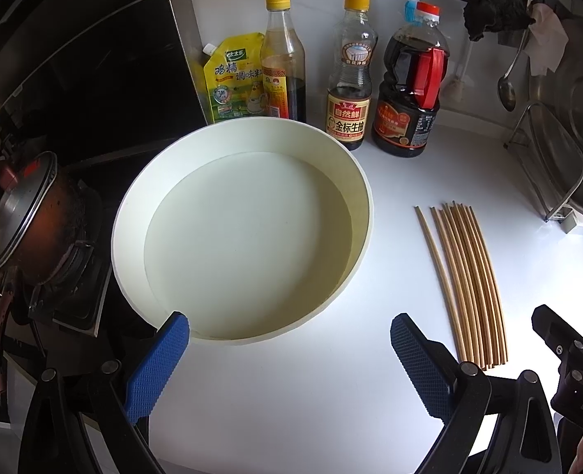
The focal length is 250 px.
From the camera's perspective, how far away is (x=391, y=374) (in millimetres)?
223

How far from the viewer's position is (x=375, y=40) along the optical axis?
0.768ft

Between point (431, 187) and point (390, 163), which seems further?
point (390, 163)

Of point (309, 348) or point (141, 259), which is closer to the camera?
point (309, 348)

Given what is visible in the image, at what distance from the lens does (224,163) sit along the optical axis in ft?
1.15

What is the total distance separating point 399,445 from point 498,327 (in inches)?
7.56

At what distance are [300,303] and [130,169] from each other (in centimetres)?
41.7

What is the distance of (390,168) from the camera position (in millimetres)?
368

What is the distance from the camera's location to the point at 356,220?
0.897 ft

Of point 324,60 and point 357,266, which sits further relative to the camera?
point 324,60

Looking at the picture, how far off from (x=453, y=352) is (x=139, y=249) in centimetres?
40.0

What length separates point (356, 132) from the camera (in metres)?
0.35

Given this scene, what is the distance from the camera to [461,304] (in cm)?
25.1

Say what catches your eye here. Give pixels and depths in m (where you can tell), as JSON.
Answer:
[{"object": "dark pot", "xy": [22, 215]}, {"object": "yellow seasoning pouch", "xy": [233, 80], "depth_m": 0.379}, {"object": "large white basin", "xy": [244, 232], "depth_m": 0.290}]

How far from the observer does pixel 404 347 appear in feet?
0.30

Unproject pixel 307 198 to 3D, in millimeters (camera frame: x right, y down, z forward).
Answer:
(19, -47, 310)

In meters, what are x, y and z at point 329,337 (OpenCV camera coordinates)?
(0.040, 0.106, 0.249)

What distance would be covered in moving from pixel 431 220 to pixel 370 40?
256 mm
